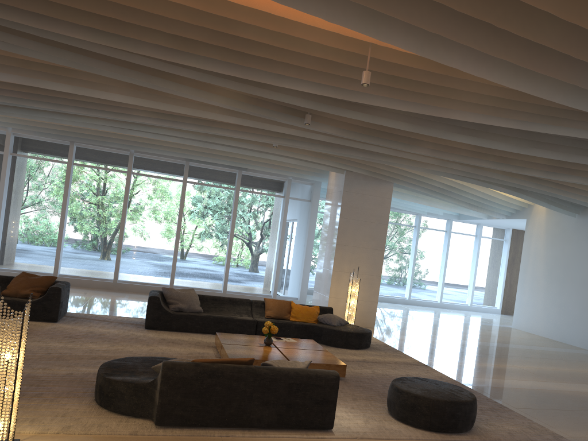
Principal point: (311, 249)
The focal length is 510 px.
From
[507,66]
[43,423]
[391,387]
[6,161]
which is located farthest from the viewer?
[6,161]

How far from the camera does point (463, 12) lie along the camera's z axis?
12.6ft

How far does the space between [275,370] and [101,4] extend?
3796 mm

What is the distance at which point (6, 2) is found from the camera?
15.2ft

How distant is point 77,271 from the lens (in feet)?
41.9

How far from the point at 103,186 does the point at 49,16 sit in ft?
27.6

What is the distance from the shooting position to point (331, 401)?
4.87 meters

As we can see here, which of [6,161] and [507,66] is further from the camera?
[6,161]

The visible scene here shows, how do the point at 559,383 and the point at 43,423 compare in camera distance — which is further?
the point at 559,383

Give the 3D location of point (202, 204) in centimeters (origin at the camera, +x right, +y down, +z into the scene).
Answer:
(-291, -120, 1355)

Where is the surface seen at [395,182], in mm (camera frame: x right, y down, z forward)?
(1993, -1596, 12125)

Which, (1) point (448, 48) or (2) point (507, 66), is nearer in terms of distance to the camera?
(1) point (448, 48)

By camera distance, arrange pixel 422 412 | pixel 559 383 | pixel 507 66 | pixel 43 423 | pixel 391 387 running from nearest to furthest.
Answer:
pixel 43 423, pixel 507 66, pixel 422 412, pixel 391 387, pixel 559 383

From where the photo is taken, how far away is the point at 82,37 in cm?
503

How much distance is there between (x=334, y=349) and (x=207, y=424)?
15.1 feet

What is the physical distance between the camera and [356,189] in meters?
11.9

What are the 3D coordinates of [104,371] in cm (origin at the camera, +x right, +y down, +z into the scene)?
(-199, 117, 489)

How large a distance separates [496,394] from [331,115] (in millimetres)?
4690

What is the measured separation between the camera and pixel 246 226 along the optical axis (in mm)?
13910

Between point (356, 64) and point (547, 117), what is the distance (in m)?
2.45

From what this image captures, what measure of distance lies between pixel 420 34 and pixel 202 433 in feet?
12.8

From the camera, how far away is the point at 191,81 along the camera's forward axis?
6519mm

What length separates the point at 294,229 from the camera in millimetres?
14300
